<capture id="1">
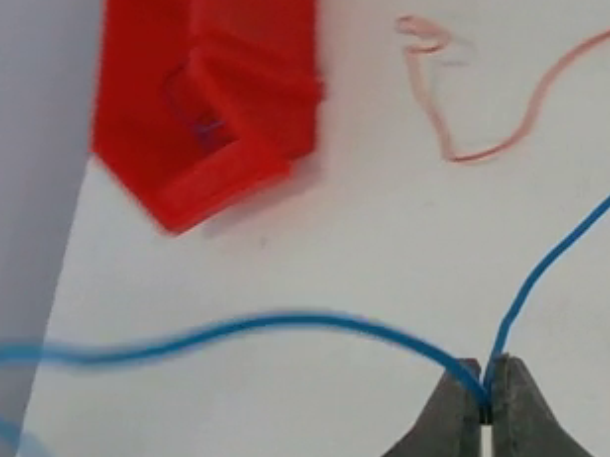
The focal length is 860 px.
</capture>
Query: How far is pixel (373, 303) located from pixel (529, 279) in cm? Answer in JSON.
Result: {"result_cm": 9.7}
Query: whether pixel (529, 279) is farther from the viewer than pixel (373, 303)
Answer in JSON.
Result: {"result": false}
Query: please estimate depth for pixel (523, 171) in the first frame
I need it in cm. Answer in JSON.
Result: {"result_cm": 35.0}
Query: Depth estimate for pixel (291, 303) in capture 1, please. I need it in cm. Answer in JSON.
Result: {"result_cm": 46.6}
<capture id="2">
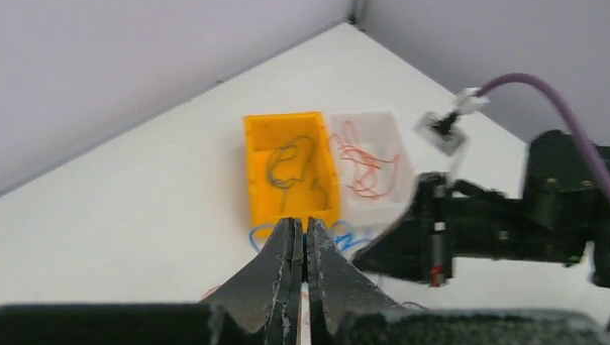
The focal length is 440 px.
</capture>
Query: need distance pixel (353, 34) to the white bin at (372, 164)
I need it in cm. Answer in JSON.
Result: {"result_cm": 35.0}
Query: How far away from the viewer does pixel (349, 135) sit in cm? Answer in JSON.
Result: {"result_cm": 71.3}
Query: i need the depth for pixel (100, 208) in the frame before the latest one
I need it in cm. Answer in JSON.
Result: {"result_cm": 70.8}
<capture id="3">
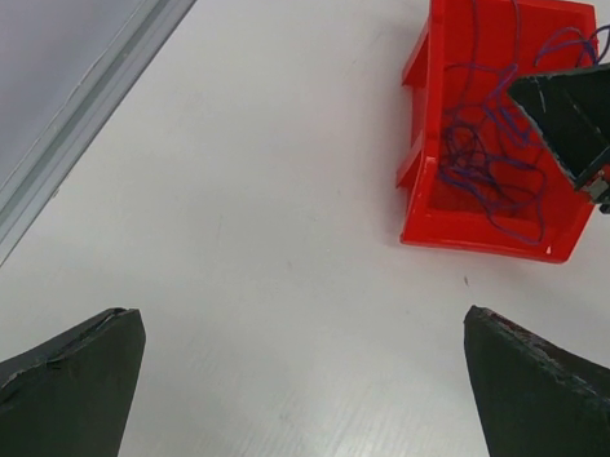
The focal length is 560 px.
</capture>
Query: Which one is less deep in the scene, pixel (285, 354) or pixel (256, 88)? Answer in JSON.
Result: {"result": "pixel (285, 354)"}
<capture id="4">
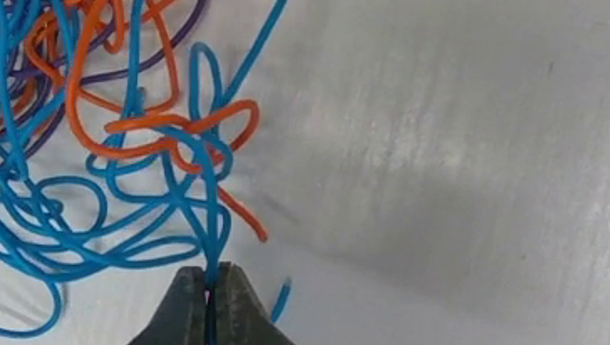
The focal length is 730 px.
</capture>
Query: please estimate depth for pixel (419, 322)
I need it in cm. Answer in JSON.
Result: {"result_cm": 16.1}
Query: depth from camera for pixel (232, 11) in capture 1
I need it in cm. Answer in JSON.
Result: {"result_cm": 45.9}
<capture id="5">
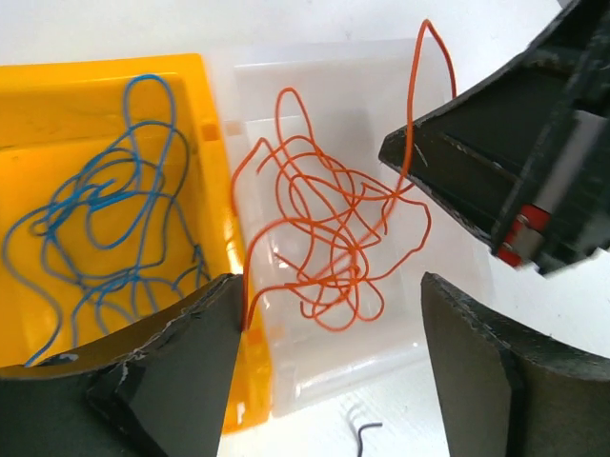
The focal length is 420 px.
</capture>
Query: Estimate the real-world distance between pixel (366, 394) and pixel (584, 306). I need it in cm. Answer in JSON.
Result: {"result_cm": 20.2}
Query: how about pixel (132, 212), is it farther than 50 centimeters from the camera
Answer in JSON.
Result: {"result": false}
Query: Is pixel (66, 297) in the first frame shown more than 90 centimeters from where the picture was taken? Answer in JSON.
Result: {"result": false}
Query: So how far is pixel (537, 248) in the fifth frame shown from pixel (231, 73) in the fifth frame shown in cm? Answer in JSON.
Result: {"result_cm": 14.0}
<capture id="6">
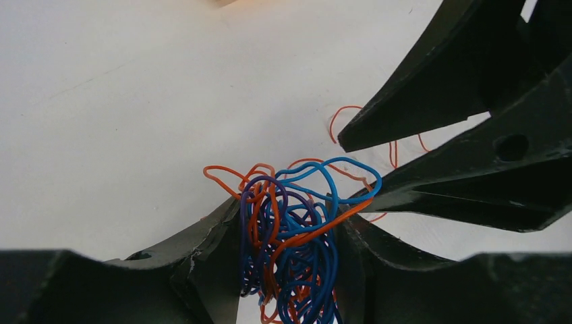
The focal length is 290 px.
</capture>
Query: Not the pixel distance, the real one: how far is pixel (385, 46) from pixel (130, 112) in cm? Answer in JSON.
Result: {"result_cm": 30.0}
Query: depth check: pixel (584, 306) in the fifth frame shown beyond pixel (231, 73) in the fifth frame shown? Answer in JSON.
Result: {"result": true}
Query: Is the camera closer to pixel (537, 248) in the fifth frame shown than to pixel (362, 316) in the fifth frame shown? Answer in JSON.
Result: {"result": true}
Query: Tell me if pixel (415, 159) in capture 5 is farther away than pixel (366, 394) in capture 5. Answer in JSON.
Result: {"result": false}
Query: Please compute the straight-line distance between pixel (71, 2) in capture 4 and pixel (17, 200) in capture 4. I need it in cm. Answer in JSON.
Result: {"result_cm": 5.1}
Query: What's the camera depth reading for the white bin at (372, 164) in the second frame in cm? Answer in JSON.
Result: {"result_cm": 71.3}
